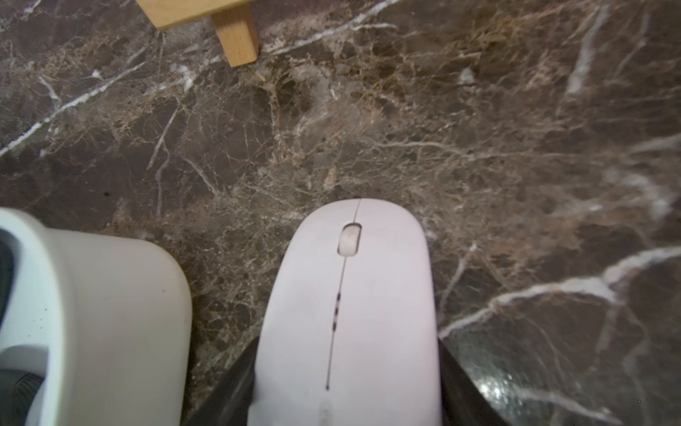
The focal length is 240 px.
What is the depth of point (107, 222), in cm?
16.3
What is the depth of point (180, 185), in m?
0.15
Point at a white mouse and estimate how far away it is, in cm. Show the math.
Position in the image: (337, 267)
Endpoints: (265, 312), (435, 312)
Size in the image = 435 - 265 = 170 px
Actual size ≈ 6.3 cm
Distance = focal length * actual size / size in the image = 240 * 6.3 / 170 = 8.9 cm
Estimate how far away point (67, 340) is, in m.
0.07
